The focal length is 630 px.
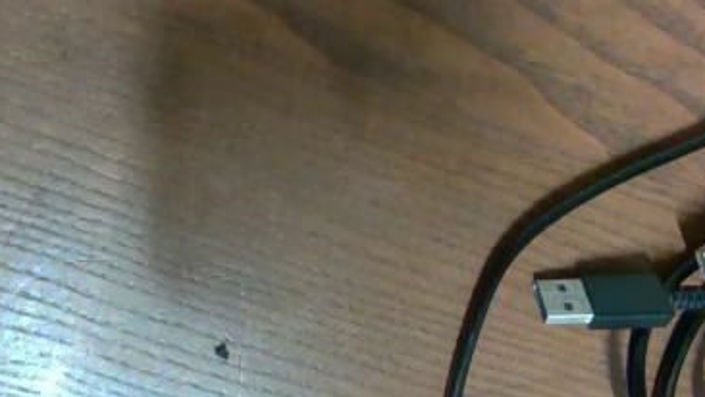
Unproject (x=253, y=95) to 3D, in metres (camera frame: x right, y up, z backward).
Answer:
(-0.025, 0.025, -0.154)

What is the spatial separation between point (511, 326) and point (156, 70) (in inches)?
4.64

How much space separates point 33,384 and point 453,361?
0.113 metres

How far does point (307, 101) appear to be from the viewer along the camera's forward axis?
158 mm

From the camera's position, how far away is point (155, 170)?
151 millimetres

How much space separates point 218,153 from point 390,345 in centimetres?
7.0

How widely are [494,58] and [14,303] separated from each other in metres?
0.137

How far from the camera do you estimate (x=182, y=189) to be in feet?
0.501

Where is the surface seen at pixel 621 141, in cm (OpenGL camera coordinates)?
(7.2, 1.5, -18.1)

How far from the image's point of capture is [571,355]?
0.613 feet

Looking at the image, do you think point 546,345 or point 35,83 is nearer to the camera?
point 35,83

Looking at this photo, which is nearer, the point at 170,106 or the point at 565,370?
the point at 170,106

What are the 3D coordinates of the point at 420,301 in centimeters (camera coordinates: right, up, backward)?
(1.8, -2.8, -17.3)

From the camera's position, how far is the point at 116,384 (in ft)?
0.508

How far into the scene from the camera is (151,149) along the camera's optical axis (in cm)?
15.0

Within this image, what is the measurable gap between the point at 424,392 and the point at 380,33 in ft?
0.321

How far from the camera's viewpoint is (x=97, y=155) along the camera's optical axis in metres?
0.147

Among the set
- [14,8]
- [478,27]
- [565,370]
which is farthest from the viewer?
[565,370]

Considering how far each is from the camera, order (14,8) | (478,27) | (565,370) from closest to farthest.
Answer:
1. (14,8)
2. (478,27)
3. (565,370)

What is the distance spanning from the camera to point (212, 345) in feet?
0.525

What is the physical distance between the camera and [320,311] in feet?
0.545

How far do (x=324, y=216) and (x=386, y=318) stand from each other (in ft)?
0.109

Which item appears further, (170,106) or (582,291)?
(582,291)
